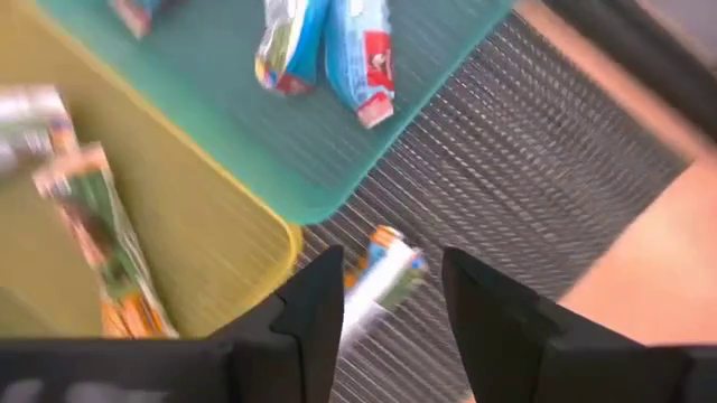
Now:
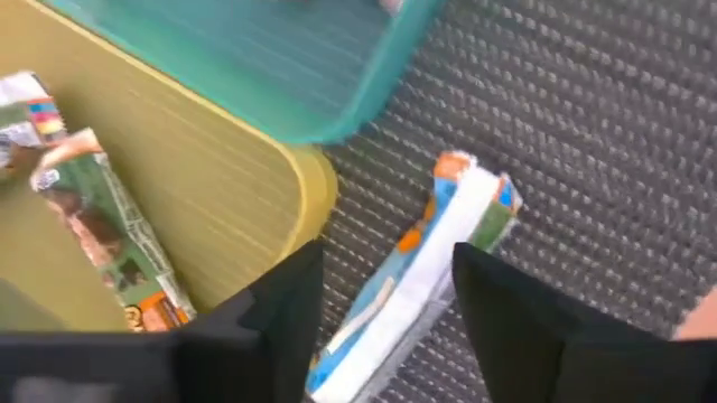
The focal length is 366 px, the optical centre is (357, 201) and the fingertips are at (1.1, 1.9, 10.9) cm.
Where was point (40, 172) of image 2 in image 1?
[50, 176]
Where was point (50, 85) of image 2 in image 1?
[69, 106]
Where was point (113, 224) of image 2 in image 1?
[109, 232]
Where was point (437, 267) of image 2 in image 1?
[365, 304]
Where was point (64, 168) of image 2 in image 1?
[75, 179]
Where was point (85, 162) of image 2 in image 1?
[93, 177]
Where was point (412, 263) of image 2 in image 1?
[350, 298]
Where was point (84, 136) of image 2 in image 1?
[95, 154]
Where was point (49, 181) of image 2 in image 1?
[59, 187]
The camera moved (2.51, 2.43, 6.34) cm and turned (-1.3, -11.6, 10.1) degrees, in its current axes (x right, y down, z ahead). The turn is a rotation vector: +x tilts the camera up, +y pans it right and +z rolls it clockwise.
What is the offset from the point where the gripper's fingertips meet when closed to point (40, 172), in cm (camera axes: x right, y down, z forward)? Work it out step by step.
Same point in image 1: (50, 176)
Lens distortion: small
With the camera's turn undone = (50, 176) rotated by (1.3, 11.6, -10.1) degrees = (159, 213)
Parallax in x = 159 - 40 = 119 px
Pixels from centre = 159 - 357 = -198 px
Depth = (focal length * move right - pixels from centre * move ahead) / parallax = (366 * 2.51 - (-198) * 6.34) / 119 = (918.66 - (-1255.32)) / 119 = 2173.98 / 119 = 18.3 cm
Right of the camera ≈ -16.1 cm
Down from the camera ≈ -1.4 cm
Offset = (right, down, depth) - fingertips = (-16.1, -1.4, 18.3) - (1.1, 1.9, 10.9) = (-17.2, -3.3, 7.4) cm
Would closing now pinch that exact spot? no
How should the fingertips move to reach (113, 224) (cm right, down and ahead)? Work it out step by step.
Same point in image 1: (109, 232)
Lens distortion: small
With the camera's turn undone = (109, 232) rotated by (1.3, 11.6, -10.1) degrees = (213, 253)
Parallax in x = 213 - 113 = 100 px
Pixels from centre = 213 - 357 = -144 px
Depth = (focal length * move right - pixels from centre * move ahead) / parallax = (366 * 2.51 - (-144) * 6.34) / 100 = (918.66 - (-912.96)) / 100 = 1831.62 / 100 = 18.3 cm
Right of the camera = (x - centre x) * depth / focal length = (113 - 357) * 18.3 / 366 = -12.2 cm
Down from the camera = (y - centre y) * depth / focal length = (224 - 201) * 18.3 / 366 = 1.2 cm
Offset = (right, down, depth) - fingertips = (-12.2, 1.2, 18.3) - (1.1, 1.9, 10.9) = (-13.3, -0.7, 7.4) cm
Would closing now pinch that exact spot? no
